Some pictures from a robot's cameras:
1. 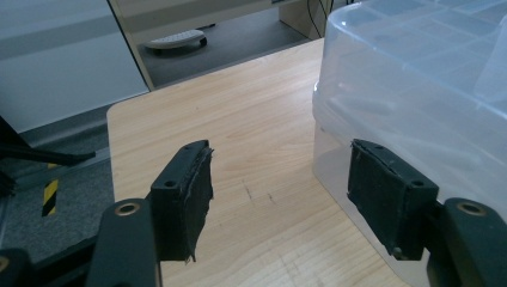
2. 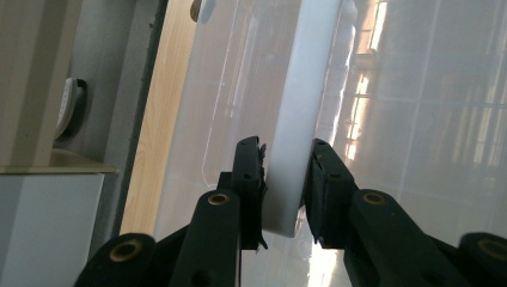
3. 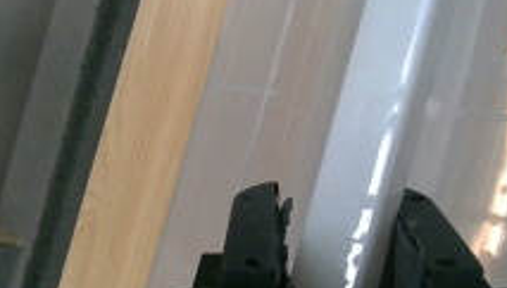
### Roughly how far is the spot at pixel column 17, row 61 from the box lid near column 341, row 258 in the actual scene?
1743 millimetres

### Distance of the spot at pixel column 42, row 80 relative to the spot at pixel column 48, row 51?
87 millimetres

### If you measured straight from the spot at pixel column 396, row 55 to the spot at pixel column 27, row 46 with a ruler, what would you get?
1721 millimetres

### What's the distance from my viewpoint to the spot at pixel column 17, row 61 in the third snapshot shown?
1650 millimetres

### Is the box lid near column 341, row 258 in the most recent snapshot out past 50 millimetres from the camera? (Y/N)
Y

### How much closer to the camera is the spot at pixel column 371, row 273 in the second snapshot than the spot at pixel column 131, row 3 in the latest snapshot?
1374 millimetres

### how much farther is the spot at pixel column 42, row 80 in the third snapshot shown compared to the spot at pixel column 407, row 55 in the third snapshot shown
1470 millimetres

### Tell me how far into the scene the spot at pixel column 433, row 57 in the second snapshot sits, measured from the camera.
255 millimetres

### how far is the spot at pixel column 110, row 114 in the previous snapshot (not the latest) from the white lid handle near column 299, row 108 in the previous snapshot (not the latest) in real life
1678 millimetres

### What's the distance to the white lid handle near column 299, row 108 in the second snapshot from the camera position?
91 millimetres

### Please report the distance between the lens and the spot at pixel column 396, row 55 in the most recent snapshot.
101 millimetres

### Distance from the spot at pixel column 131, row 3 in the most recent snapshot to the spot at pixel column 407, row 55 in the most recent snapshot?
1429 millimetres

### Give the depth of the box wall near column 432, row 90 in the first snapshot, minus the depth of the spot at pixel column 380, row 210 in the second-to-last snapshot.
87 millimetres

